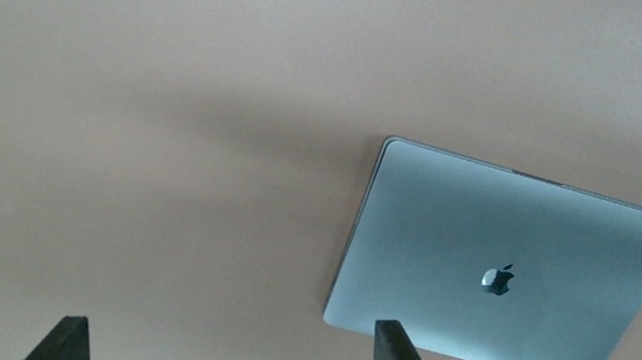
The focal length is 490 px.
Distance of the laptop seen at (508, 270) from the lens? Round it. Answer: 49 cm
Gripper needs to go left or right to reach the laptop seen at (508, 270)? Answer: Right
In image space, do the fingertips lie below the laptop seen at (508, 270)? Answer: Yes
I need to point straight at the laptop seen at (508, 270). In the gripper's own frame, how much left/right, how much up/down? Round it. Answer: 26 cm right / 9 cm down
